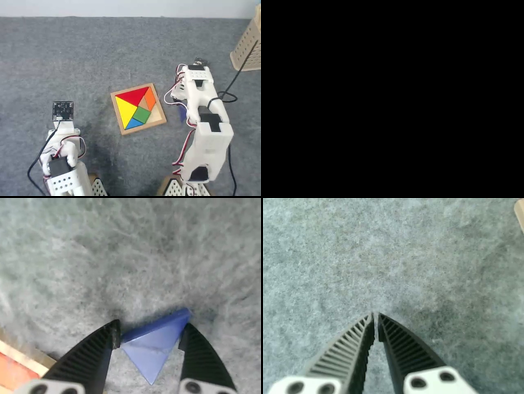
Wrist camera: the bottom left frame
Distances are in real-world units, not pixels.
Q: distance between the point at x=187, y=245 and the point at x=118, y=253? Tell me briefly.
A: About 3.3cm, straight-line.
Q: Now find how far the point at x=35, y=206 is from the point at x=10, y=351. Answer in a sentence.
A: I'd say 8.7cm.
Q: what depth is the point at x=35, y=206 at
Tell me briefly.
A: 8.2cm, roughly.
